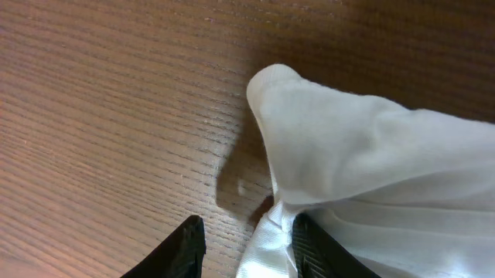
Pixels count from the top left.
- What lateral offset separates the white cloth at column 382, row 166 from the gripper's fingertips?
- right 44 mm
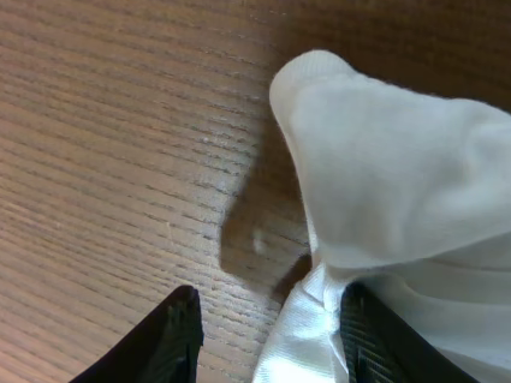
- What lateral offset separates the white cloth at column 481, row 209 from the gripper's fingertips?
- right 45 mm
